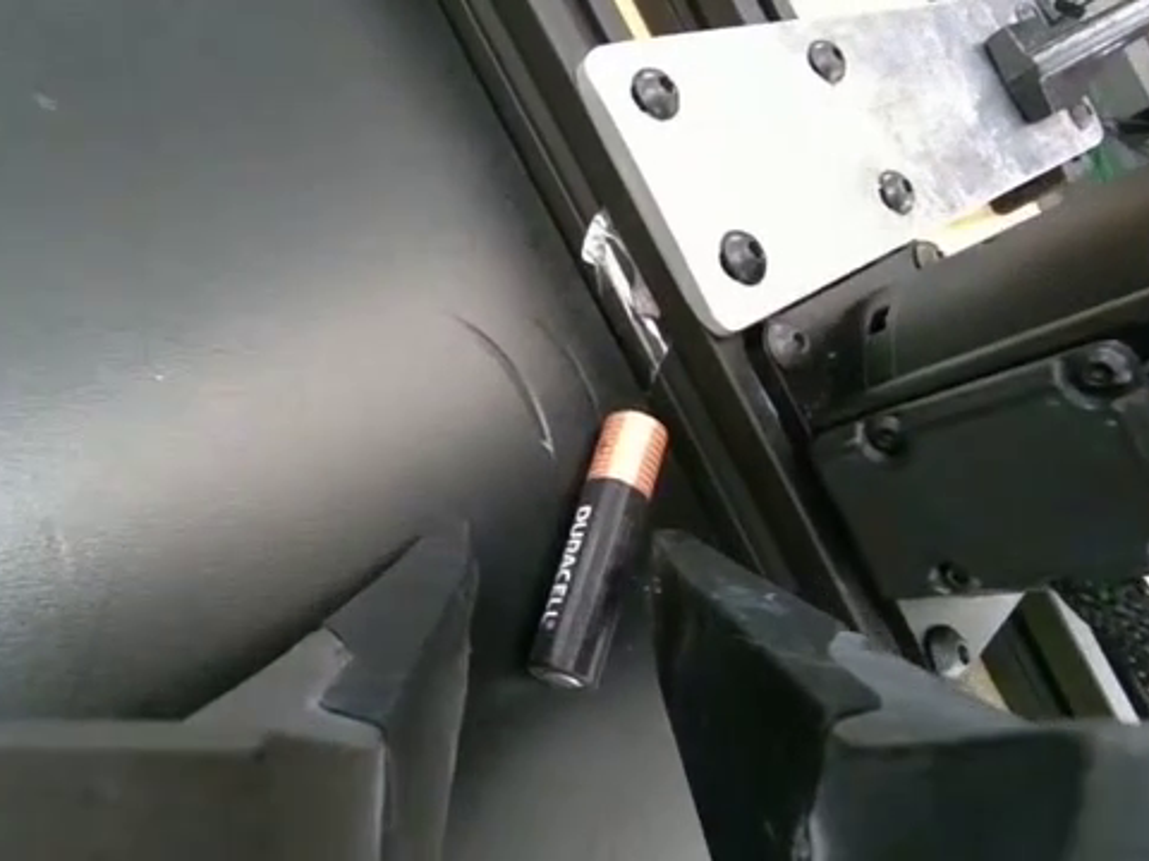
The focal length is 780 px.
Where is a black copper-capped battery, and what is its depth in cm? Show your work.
Pixel: (587, 548)
Edges: (559, 684), (646, 415)
Size in the image = √((646 - 559)² + (684 - 415)²) = 283 px
True size ≈ 4.0 cm
Depth = focal length · true size / size in the image = 780 · 4.0 / 283 = 11.0 cm
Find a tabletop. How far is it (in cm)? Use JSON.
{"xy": [61, 359], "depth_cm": 9.0}
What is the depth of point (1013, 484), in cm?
9.3
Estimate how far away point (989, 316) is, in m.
0.091
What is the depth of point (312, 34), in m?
0.115
